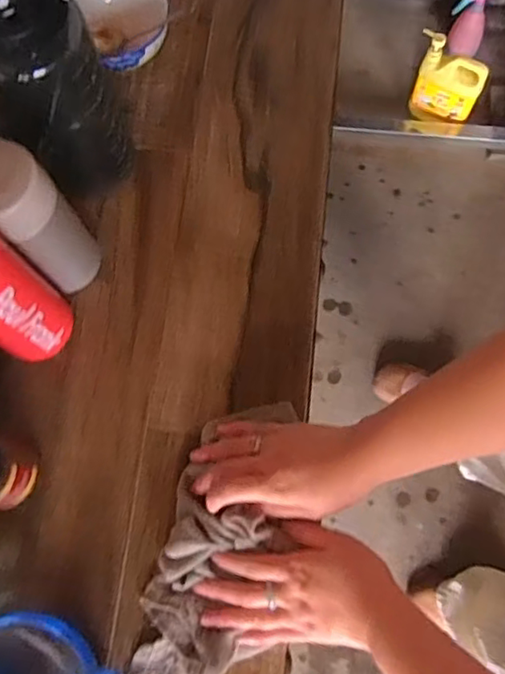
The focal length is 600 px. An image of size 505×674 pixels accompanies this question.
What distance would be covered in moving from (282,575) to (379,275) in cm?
98.6

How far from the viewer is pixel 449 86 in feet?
4.333

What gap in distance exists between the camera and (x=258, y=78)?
0.675 metres

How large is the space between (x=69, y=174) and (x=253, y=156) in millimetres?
197

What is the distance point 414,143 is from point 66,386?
1143mm

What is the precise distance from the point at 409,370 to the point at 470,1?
887mm

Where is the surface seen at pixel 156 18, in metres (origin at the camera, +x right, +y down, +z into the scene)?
(-0.105, -0.351, 0.642)

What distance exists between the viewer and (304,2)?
0.683 meters

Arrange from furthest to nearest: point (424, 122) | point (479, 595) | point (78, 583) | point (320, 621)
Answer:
1. point (424, 122)
2. point (479, 595)
3. point (78, 583)
4. point (320, 621)

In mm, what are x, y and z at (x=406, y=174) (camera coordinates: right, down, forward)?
(379, -404, 1444)

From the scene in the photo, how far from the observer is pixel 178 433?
0.571m

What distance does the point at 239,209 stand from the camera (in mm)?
629

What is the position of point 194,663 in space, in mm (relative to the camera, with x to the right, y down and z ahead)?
(-48, 271, 512)

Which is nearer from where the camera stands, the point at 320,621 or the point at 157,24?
the point at 320,621

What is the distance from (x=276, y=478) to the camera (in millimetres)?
498

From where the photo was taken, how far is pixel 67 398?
0.601 meters

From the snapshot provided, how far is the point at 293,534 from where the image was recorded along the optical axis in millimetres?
518

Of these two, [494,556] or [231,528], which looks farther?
[494,556]

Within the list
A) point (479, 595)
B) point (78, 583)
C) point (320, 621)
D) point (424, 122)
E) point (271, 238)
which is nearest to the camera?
point (320, 621)

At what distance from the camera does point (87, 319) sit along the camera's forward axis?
611 millimetres

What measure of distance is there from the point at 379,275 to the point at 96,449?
3.118 feet

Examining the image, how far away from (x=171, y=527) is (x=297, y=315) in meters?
0.232

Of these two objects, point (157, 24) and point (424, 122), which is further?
point (424, 122)
